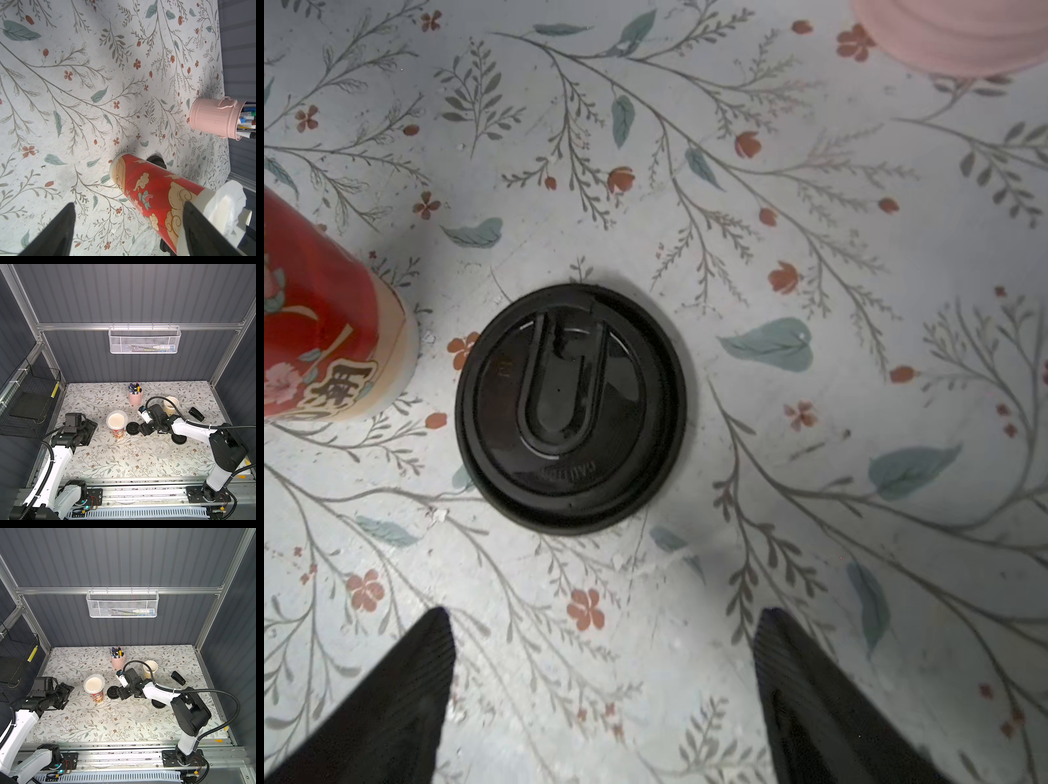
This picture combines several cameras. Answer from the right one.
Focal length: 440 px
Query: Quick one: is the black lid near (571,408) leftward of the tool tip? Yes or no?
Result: yes
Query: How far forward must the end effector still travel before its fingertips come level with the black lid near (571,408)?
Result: 72 millimeters
